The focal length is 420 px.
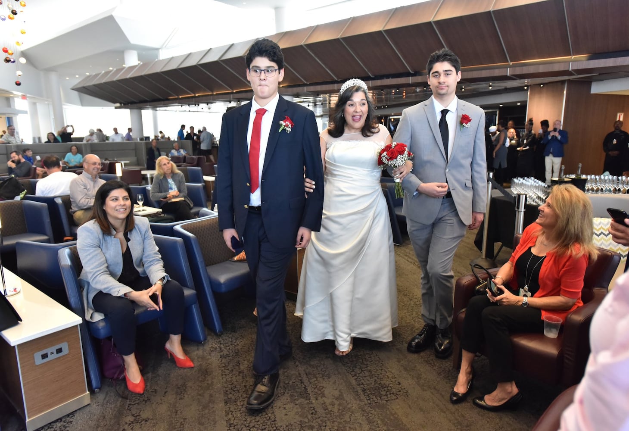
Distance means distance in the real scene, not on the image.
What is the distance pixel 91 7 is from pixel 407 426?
2250cm

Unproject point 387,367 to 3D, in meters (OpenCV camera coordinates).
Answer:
(0.49, 1.02, 2.80)

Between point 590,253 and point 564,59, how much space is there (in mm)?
8464

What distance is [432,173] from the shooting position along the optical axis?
2809 mm

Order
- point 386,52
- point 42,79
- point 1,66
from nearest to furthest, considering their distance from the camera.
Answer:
point 386,52
point 1,66
point 42,79

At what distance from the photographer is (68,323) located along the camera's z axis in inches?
89.3

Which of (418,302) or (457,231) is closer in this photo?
(457,231)

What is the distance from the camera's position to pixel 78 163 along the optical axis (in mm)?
11641

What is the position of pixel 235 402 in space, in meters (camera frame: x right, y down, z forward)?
(-0.46, 1.09, 2.43)

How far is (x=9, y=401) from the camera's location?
2432 millimetres

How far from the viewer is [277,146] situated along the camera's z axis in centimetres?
226

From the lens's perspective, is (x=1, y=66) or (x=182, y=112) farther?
(x=182, y=112)

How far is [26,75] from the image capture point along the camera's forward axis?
23.3 meters

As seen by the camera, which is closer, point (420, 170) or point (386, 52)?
point (420, 170)

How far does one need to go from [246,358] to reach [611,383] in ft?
8.84

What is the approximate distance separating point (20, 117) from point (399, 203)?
2883cm

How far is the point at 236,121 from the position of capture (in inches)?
92.4

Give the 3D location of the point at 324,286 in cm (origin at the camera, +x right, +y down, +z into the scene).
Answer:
(7, 50, 296)

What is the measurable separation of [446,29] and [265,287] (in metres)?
9.22

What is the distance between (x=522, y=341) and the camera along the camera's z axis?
223 centimetres

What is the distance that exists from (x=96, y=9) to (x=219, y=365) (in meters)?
21.6

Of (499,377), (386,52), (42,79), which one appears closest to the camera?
(499,377)

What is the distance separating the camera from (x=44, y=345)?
2.22 m
